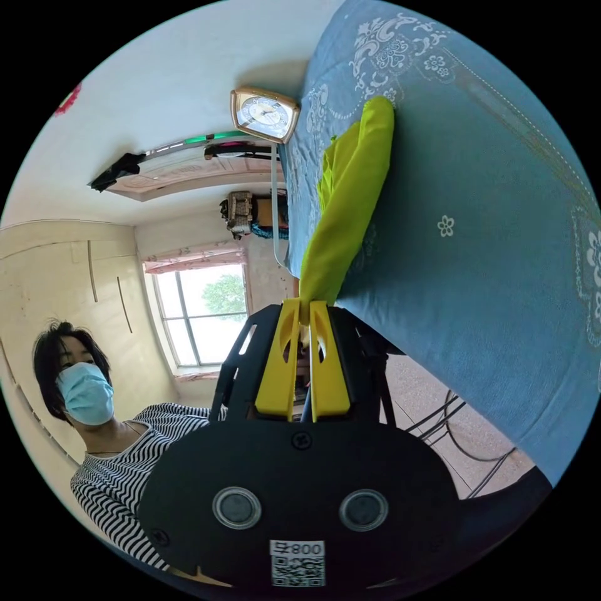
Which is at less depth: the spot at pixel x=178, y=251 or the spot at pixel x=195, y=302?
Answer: The spot at pixel x=178, y=251
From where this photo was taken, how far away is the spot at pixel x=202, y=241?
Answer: Roughly 4.37 m
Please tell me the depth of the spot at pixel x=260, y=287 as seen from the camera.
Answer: Roughly 5.24 m
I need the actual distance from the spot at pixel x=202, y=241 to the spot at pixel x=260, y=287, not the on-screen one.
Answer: Roughly 2.20 m
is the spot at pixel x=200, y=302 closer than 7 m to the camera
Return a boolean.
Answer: True
